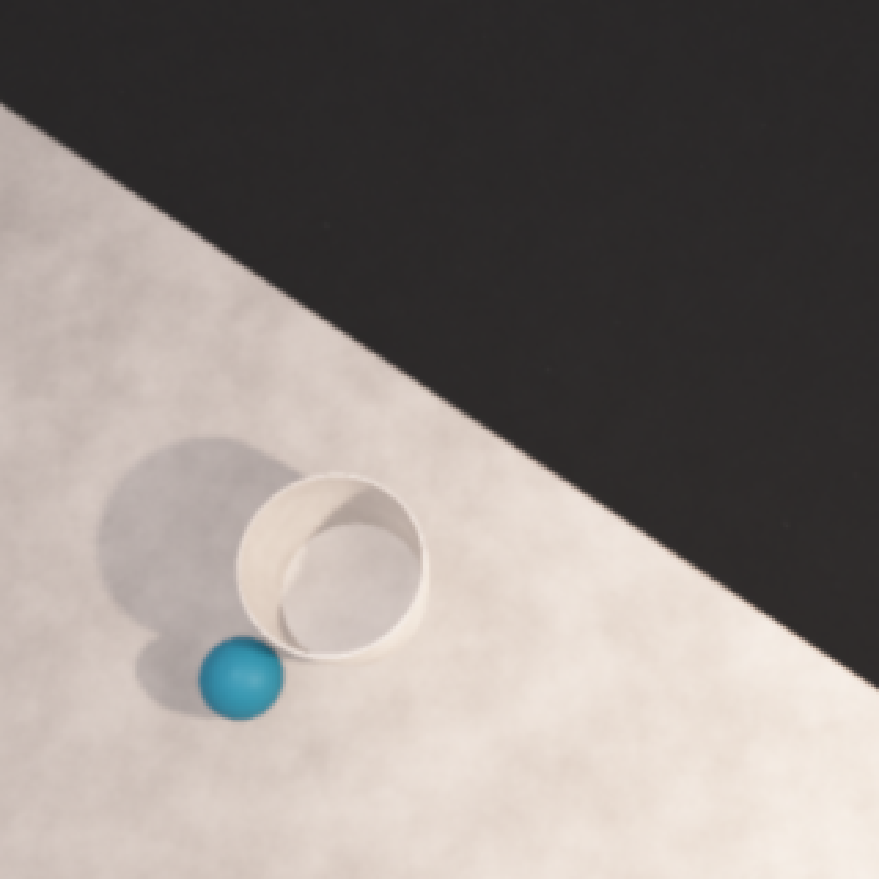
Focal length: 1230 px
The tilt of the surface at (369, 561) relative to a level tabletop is 0 deg.
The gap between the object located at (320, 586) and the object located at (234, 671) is 0.9cm.
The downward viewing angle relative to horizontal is 71 deg.
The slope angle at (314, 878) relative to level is 0 deg.
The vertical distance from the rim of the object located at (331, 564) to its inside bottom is 9.2cm.
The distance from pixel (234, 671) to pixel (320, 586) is 9.7cm.
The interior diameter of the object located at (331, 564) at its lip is 11.7cm.
